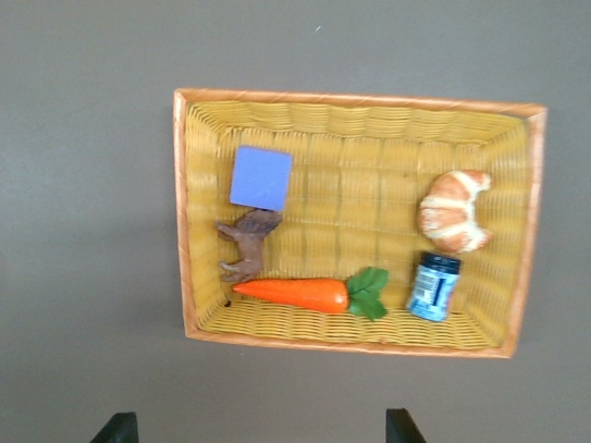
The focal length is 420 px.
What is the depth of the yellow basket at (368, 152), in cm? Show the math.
Physical size ≈ 39.5 cm
Opposite edges: (178, 214), (534, 232)
Size in the image = √((534 − 178)² + (232 − 214)²) = 356 px
Depth = focal length × physical size ÷ size in the image = 420 × 39.5 ÷ 356 = 46.6 cm
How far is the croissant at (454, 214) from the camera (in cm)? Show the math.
Physical size ≈ 9.4 cm
Opposite edges: (453, 171), (455, 253)
Size in the image = √((455 − 453)² + (253 − 171)²) = 82 px
Depth = focal length × physical size ÷ size in the image = 420 × 9.4 ÷ 82 = 48.1 cm
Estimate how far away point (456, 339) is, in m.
0.51
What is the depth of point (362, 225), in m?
0.53
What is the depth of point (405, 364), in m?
0.57
